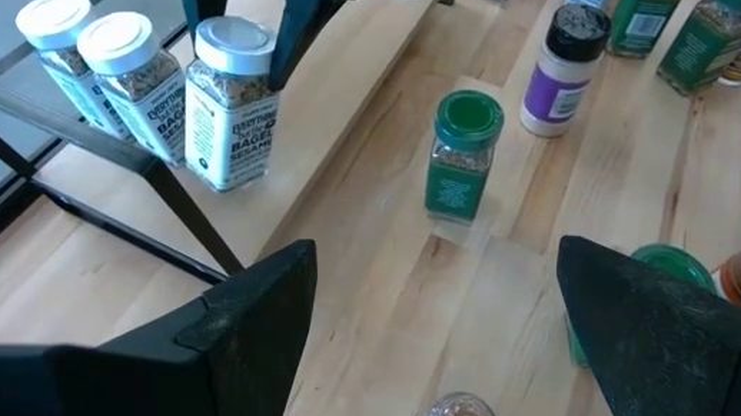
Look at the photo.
estimated depth of the green-lidded jar at pixel 469,113: 12 inches.
